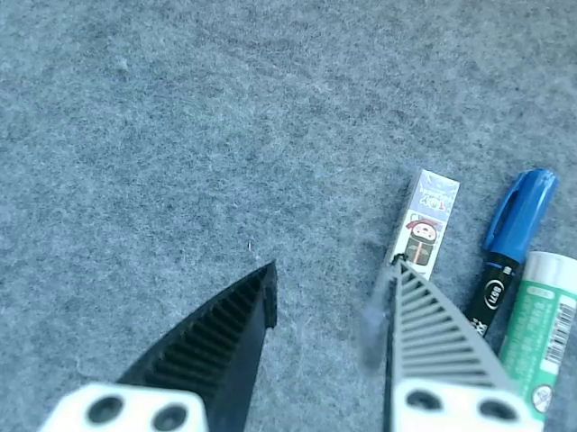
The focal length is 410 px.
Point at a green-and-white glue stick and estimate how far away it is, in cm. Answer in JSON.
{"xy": [538, 325], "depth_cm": 15.8}
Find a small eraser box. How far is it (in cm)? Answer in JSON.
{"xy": [424, 226], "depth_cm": 16.7}
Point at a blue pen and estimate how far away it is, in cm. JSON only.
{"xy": [509, 238], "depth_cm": 17.2}
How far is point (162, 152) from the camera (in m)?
0.184
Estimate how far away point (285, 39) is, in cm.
19.7
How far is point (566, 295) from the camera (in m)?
0.157
